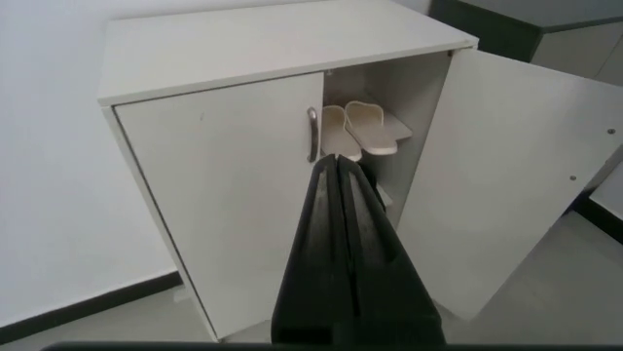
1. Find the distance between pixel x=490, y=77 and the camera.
about 0.501 metres
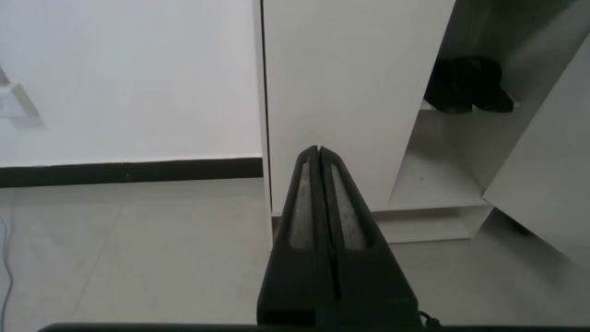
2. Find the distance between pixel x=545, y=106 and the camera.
about 0.541 metres
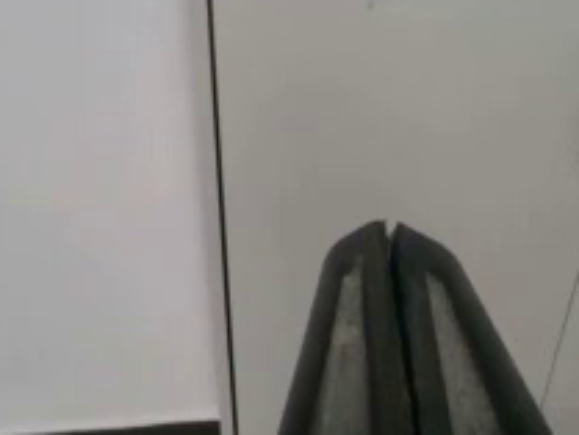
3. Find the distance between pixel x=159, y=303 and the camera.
about 1.007 metres
